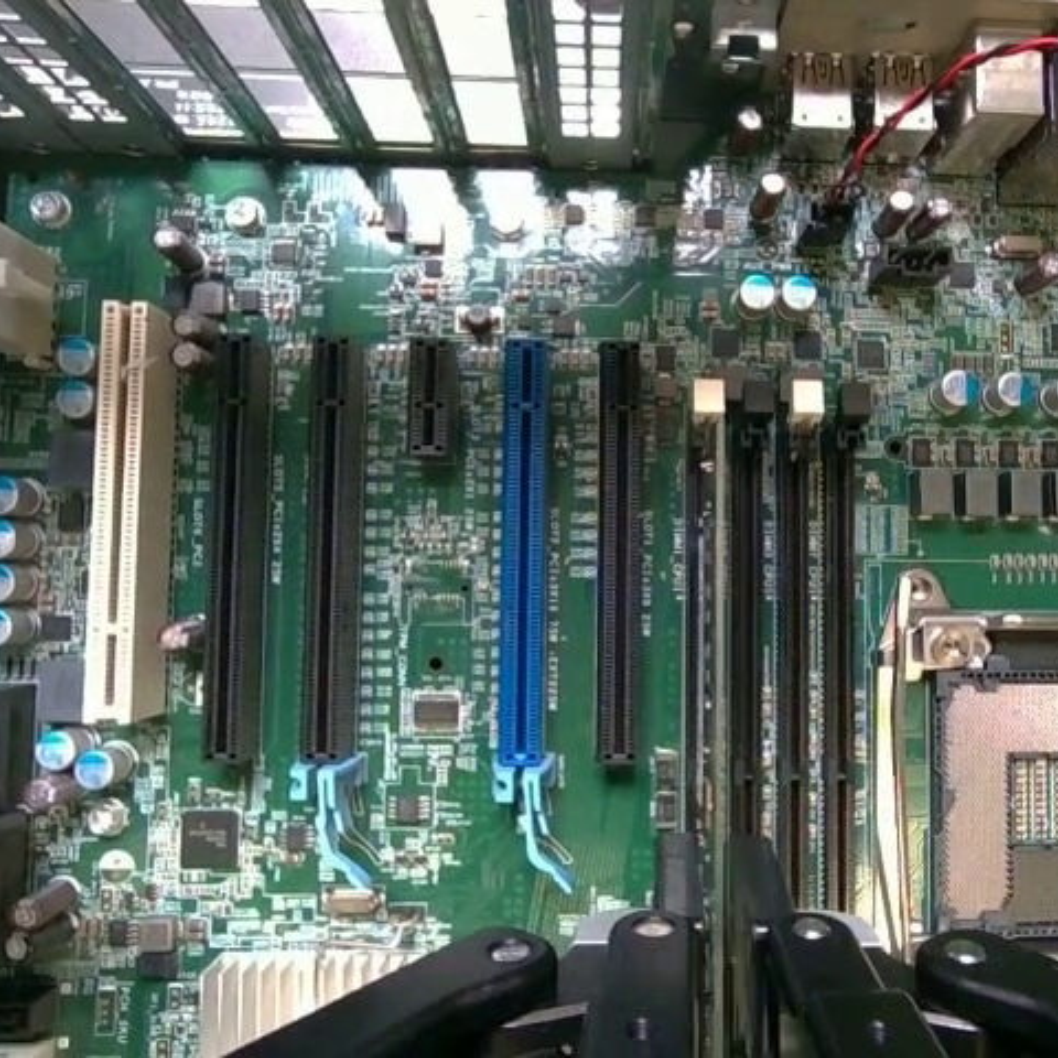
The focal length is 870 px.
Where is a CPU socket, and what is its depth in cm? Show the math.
Location: (1048, 770)
Edge pixels: (1041, 935), (1044, 671)
Size in the image = sqrt((1044 - 1041)^2 + (935 - 671)^2) = 264 px
Actual size ≈ 5.9 cm
Distance = focal length * actual size / size in the image = 870 * 5.9 / 264 = 19.4 cm
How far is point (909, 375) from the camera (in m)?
0.201
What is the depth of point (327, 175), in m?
0.196
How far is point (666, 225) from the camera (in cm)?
20.0
